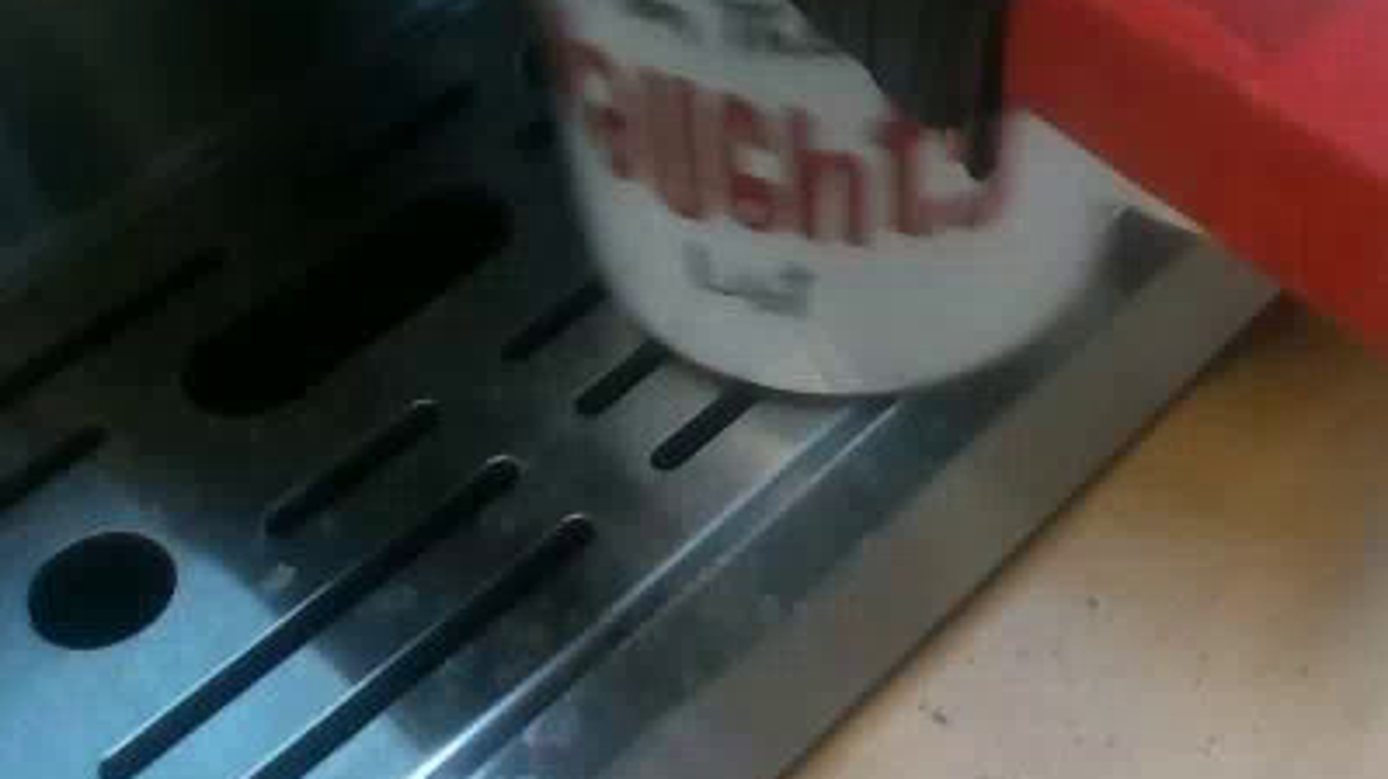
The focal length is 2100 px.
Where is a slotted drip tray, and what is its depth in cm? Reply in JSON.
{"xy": [304, 523], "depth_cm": 28.8}
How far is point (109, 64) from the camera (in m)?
0.310
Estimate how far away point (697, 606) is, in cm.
28.4
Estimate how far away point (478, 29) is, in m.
0.351
